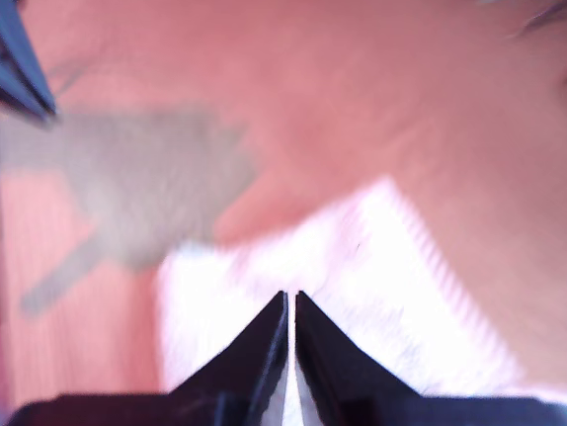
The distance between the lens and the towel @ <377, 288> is 0.240 meters.
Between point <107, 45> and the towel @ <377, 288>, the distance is 0.344 meters.
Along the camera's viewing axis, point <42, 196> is 0.316 meters out.
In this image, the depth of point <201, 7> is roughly 0.451 meters.
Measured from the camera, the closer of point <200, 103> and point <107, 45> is point <200, 103>.
